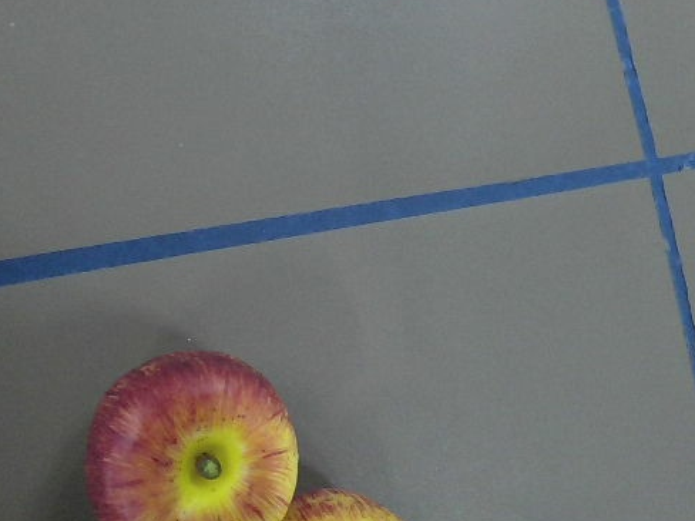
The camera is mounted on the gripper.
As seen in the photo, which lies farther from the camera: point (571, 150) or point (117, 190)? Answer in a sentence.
Comparing point (571, 150) with point (117, 190), the object at greater depth is point (571, 150).

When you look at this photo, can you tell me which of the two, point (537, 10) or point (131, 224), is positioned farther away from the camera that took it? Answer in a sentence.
Depth comparison of point (537, 10) and point (131, 224): the farther is point (537, 10).

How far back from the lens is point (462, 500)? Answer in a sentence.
The estimated depth of point (462, 500) from the camera is 30.9cm.

